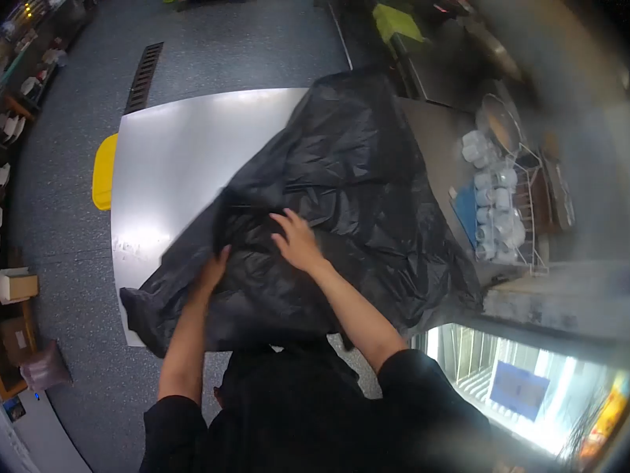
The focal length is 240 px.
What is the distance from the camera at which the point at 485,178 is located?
789 millimetres

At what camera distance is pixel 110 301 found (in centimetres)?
114.1

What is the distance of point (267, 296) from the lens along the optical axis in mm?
640

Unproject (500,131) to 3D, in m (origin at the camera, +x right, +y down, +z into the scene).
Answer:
(1.065, -0.598, 0.979)

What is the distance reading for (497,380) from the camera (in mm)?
665

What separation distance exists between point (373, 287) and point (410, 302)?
0.460 feet

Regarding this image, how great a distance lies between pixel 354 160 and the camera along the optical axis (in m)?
0.692

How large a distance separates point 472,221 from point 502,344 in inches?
25.18

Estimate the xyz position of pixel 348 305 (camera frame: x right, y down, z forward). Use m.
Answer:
(0.065, 0.130, 0.446)

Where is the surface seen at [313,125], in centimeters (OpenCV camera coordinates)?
(-0.1, -31.4, 63.8)

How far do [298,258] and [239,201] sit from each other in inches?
9.06

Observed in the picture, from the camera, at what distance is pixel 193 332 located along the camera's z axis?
16.14 inches

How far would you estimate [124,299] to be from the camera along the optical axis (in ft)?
1.391

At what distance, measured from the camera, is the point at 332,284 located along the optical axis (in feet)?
1.603

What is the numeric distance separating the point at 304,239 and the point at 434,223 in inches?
19.09

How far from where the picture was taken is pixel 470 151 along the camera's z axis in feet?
2.626

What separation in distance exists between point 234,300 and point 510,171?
1.061m
